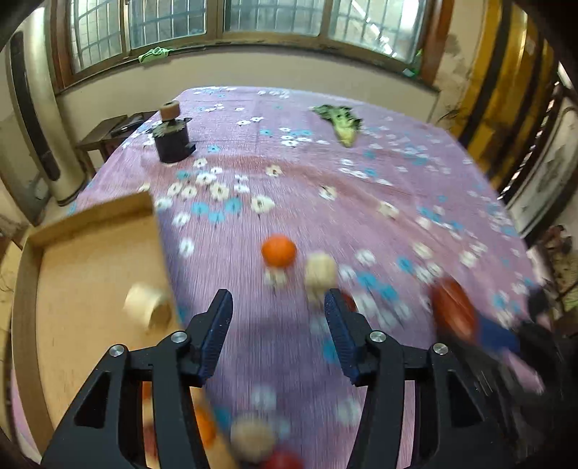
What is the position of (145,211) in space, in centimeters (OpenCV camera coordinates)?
(-15.7, -2.9, 23.0)

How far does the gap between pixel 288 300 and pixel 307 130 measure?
0.34m

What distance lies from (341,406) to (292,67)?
4.422 feet

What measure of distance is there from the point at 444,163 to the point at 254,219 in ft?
1.60

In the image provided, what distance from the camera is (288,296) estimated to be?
0.660 ft

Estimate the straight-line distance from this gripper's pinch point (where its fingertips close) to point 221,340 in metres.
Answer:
0.05

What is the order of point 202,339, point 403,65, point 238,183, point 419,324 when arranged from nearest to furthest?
point 202,339
point 419,324
point 238,183
point 403,65

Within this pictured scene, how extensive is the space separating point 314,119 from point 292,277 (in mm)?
376

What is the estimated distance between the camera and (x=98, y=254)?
0.19 meters

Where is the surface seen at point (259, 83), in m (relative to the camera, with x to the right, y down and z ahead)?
(-0.104, -0.864, 1.040)

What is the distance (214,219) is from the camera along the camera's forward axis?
249mm

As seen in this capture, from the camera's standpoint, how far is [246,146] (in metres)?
0.35

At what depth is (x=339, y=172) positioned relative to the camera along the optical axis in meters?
0.29

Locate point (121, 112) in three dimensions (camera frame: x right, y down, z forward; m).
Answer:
(-1.092, -0.866, 1.087)

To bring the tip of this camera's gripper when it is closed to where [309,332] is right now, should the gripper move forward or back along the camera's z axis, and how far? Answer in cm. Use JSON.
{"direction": "forward", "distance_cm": 5.1}

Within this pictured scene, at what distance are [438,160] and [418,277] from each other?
372 mm

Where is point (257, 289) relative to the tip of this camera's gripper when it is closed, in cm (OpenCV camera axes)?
(-1.9, 1.5, 7.2)

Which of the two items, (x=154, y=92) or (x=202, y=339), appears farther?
(x=154, y=92)

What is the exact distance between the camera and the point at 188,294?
19.3 cm

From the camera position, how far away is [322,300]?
0.20 m

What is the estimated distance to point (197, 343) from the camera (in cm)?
7.4

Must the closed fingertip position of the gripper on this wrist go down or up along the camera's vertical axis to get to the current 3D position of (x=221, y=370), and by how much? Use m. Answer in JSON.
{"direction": "down", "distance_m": 0.075}

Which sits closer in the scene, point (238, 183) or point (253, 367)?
point (253, 367)

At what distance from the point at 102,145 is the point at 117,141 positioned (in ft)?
0.46

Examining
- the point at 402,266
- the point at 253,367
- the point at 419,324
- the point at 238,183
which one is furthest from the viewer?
the point at 238,183

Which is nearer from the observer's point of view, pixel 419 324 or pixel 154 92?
pixel 419 324

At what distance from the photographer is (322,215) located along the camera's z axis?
264mm
